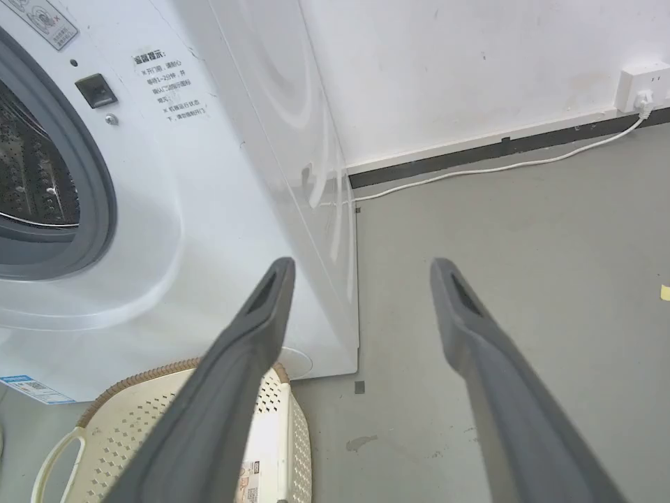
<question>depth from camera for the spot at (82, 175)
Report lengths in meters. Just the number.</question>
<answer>0.332</answer>
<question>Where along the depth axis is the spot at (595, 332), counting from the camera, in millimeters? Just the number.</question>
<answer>507</answer>
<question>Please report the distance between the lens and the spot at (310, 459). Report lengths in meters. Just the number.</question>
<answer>0.475</answer>
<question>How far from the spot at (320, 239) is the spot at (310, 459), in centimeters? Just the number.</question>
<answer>31.8</answer>
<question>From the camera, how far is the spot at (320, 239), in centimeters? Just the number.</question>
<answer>46.8</answer>
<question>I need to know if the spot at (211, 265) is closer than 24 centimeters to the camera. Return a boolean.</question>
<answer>false</answer>
